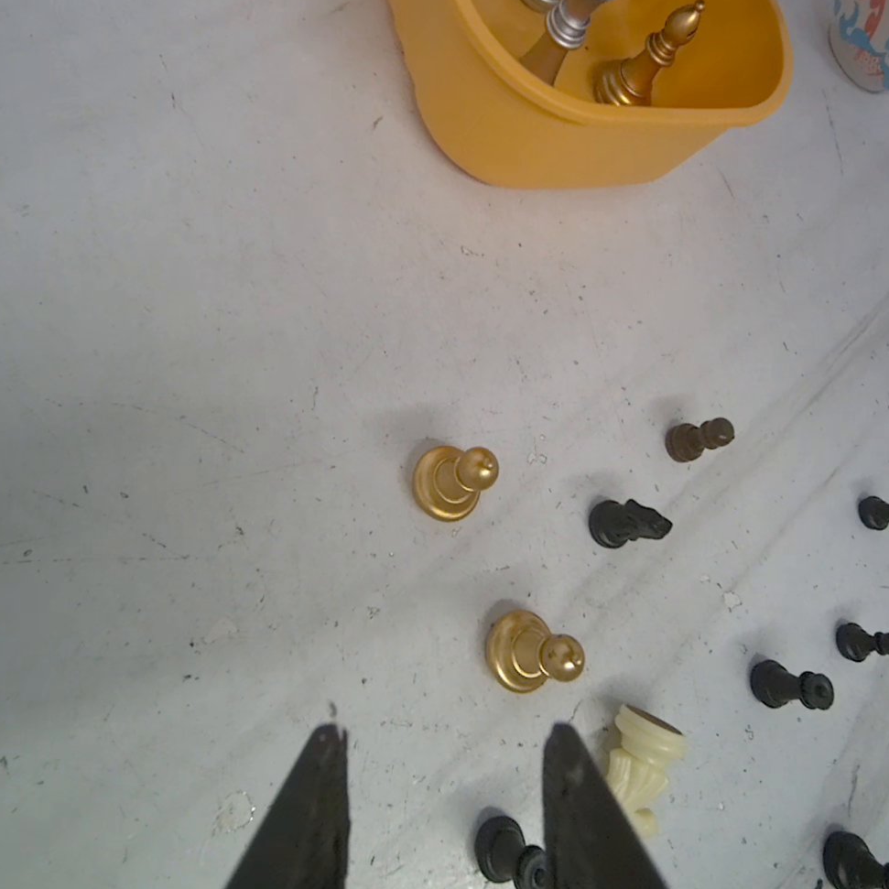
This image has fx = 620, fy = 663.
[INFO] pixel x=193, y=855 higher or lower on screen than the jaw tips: lower
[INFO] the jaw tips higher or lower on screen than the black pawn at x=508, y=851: higher
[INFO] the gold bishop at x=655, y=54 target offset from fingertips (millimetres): 99 to the right, 93 up, 248 forward
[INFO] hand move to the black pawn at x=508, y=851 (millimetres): 24 to the right, 114 down, 50 forward
